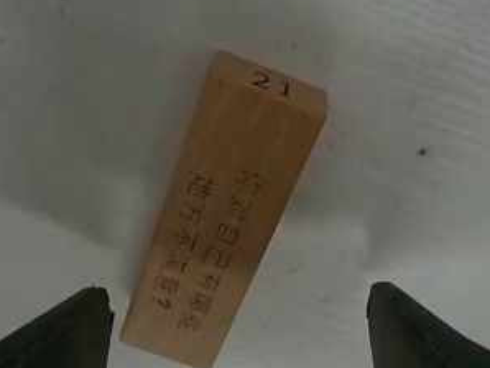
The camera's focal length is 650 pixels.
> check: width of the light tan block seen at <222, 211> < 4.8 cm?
Yes
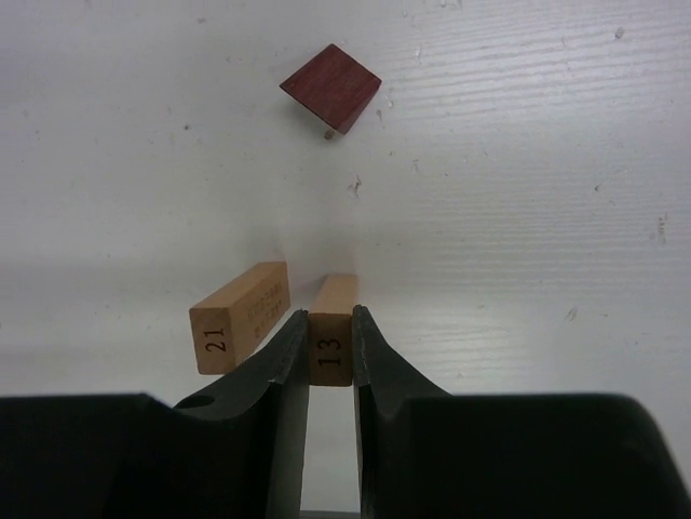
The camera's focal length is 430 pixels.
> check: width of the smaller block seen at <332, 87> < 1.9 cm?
No
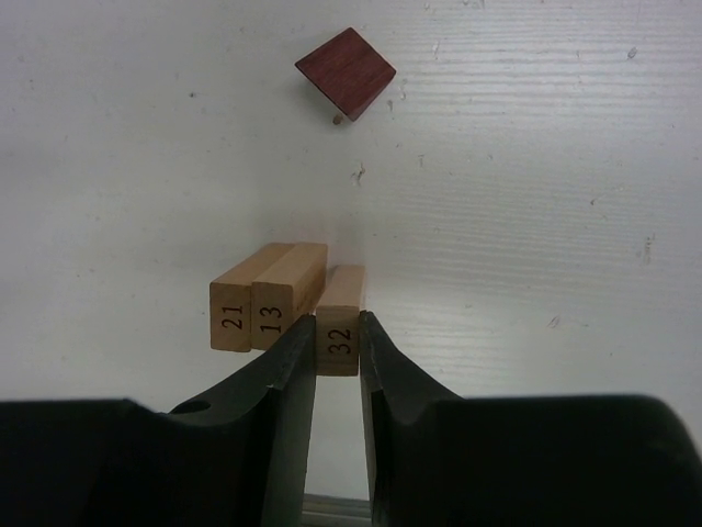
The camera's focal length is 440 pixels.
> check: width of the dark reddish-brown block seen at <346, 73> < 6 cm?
Yes
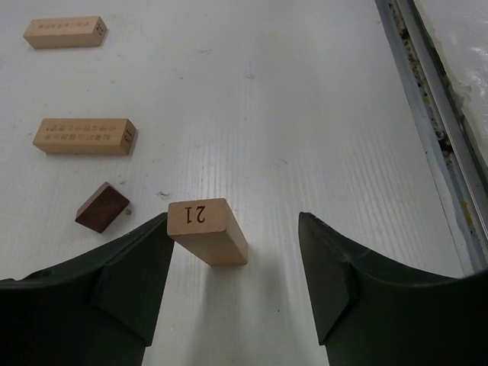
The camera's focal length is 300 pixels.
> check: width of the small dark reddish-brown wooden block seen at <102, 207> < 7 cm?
Yes
